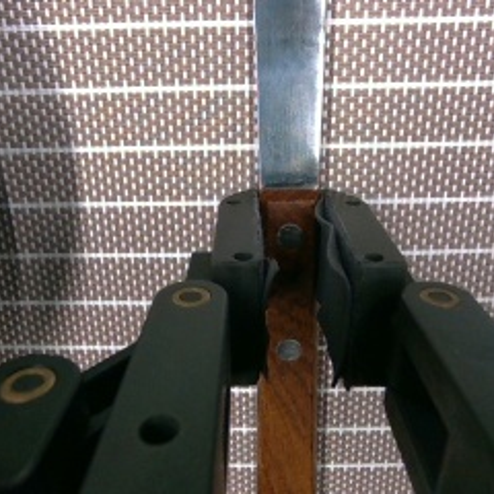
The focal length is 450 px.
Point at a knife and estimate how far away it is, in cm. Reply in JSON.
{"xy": [289, 132], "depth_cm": 9.8}
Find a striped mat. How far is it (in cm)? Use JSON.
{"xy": [441, 122], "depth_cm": 9.8}
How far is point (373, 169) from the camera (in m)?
0.102
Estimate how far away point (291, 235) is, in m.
0.093
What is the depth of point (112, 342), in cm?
11.8
